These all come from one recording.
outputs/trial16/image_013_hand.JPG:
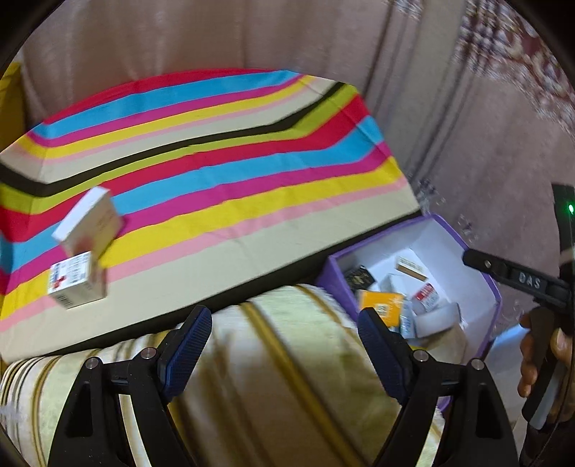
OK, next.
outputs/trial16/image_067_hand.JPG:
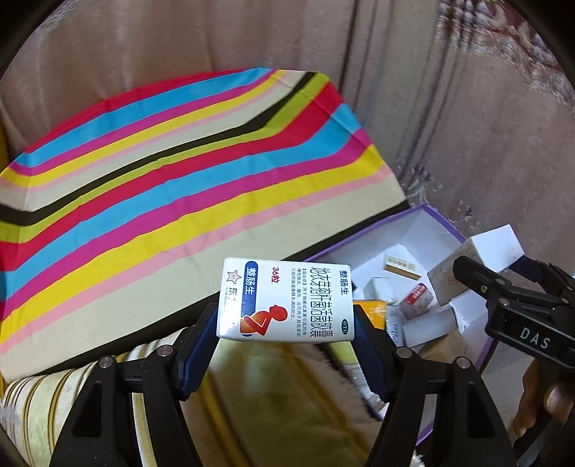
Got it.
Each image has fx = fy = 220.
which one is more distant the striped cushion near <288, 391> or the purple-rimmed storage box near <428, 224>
the purple-rimmed storage box

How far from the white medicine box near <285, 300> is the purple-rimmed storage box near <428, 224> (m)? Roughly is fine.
0.37 meters

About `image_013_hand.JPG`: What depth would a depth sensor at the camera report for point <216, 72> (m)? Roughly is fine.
0.48 meters

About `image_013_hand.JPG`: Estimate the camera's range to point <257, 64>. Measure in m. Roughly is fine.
0.51 meters

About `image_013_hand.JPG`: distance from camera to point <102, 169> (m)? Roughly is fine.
0.33 meters

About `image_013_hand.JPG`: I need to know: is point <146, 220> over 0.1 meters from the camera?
yes

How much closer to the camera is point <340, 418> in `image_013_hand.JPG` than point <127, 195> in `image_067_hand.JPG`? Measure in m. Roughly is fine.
0.21 meters

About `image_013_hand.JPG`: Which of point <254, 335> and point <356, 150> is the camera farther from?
point <356, 150>

